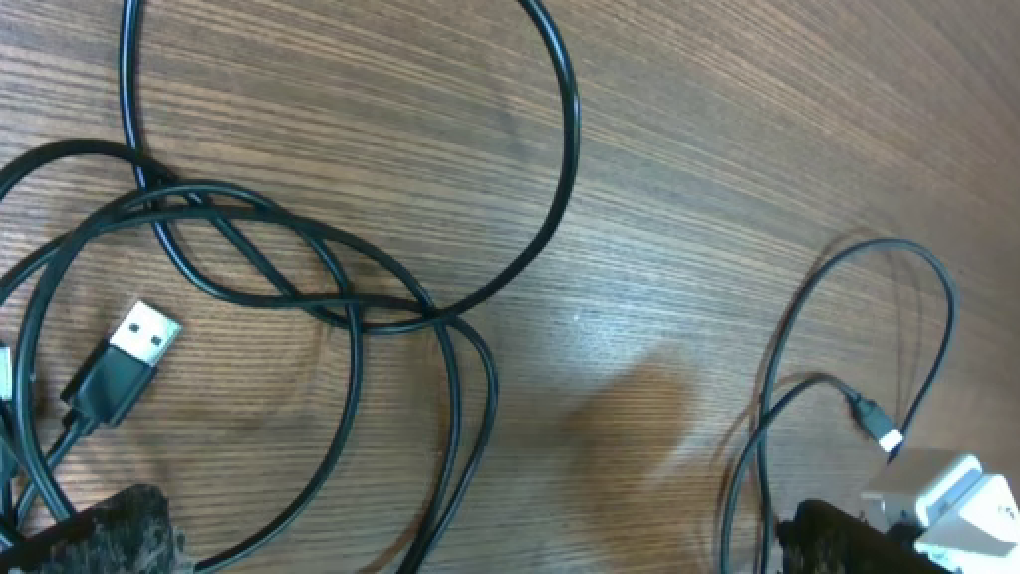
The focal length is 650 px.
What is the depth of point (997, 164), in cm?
40.6
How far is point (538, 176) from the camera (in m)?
0.221
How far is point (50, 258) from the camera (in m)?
0.147
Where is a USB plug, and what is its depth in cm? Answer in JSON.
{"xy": [116, 373], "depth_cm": 15.7}
